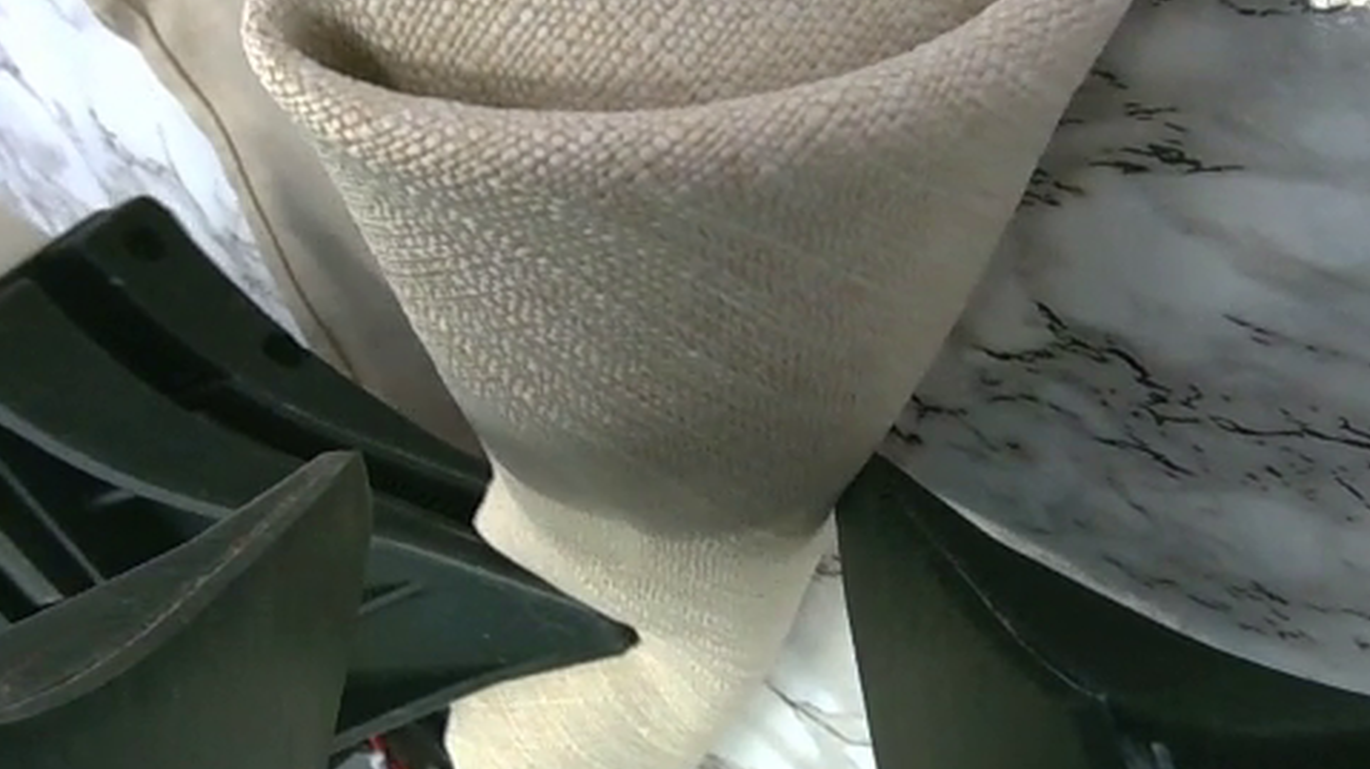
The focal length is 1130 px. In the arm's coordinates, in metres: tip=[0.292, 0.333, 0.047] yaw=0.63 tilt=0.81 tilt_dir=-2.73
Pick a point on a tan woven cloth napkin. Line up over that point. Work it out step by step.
Tan woven cloth napkin: at (673, 41)
Going straight down, the gripper lands at: (754, 368)
Offset right in the picture ≈ 0.021 m, ignoring height (the point only appears left of the landing spot because of the viewpoint)
Offset up in the picture ≈ 0.073 m
Picture right, in the arm's axes = (cos(yaw), sin(yaw)) = (cos(0.63), sin(0.63)) = (0.808, 0.589)
Picture up, in the arm's axes = (-sin(yaw), cos(yaw)) = (-0.589, 0.808)
Move = offset right × picture right + offset up × picture up = 0.021 × (0.808, 0.589) + 0.073 × (-0.589, 0.808) = (-0.026, 0.071) m
New position = tip + move = (0.292, 0.333) + (-0.026, 0.071) = (0.266, 0.404) m
Length of the move = √((-0.026)² + 0.071²) = 0.076 m
Already lined up (within 0.02 m)? 0.076 ≥ 0.02, so no
